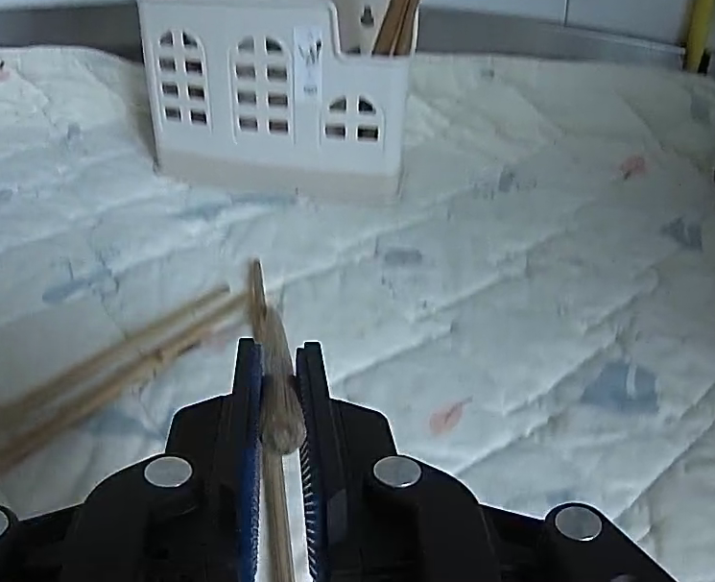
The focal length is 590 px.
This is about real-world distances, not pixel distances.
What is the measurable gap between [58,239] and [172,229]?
8.0 centimetres

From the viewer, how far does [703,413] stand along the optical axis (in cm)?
26.7

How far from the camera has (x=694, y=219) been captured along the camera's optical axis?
41.6 cm

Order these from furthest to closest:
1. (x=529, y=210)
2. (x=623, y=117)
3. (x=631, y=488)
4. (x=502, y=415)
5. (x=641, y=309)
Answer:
(x=623, y=117)
(x=529, y=210)
(x=641, y=309)
(x=502, y=415)
(x=631, y=488)

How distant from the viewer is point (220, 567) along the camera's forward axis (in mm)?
72

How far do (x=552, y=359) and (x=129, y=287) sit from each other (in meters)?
0.241

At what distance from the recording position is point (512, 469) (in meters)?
0.248

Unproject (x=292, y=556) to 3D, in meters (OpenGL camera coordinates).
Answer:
(-0.022, -0.103, -0.211)

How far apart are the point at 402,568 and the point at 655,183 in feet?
1.546

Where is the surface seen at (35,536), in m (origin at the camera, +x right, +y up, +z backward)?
(-0.044, -0.037, -0.071)

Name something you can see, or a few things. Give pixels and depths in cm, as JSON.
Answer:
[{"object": "white utensil holder", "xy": [274, 115], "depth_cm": 38.7}]

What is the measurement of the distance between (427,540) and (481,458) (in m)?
0.192

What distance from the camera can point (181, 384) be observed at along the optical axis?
0.906ft

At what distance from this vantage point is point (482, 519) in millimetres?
77

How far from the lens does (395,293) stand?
34.1cm

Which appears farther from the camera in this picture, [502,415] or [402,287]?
[402,287]

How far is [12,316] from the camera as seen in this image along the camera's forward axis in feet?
0.981

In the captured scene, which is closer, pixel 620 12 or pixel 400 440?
pixel 400 440
